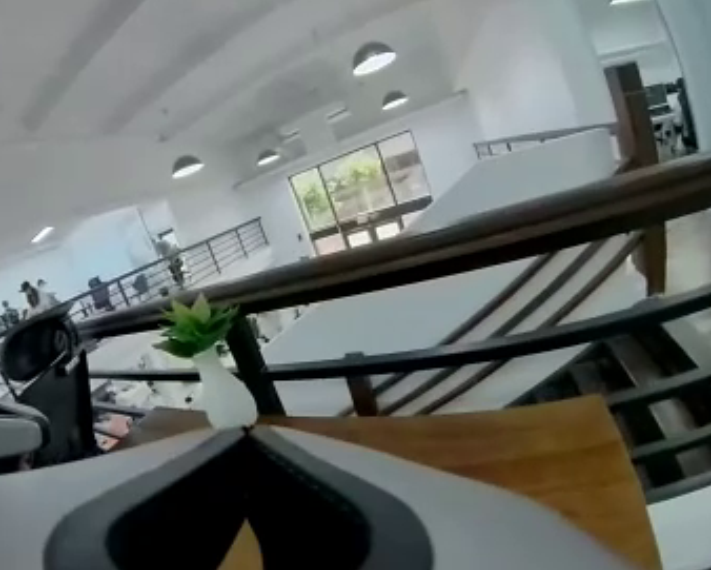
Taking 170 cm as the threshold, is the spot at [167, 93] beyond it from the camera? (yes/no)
yes
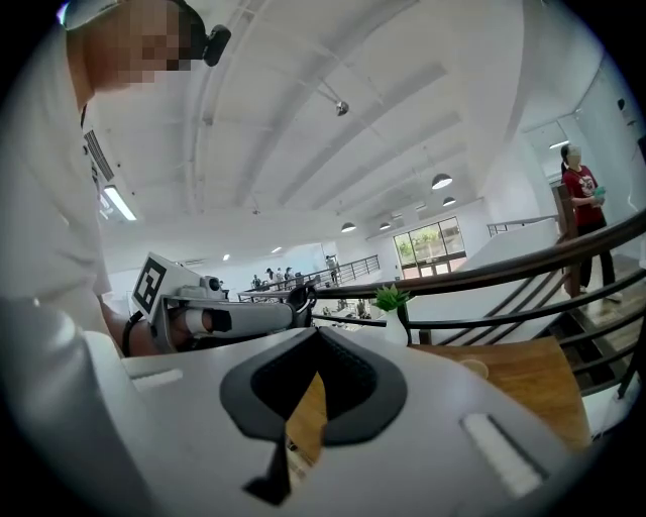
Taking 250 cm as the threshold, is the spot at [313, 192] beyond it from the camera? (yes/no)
yes
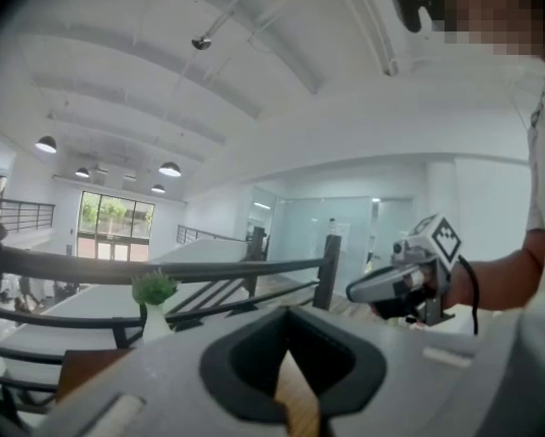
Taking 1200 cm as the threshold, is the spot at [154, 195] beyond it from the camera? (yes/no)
no
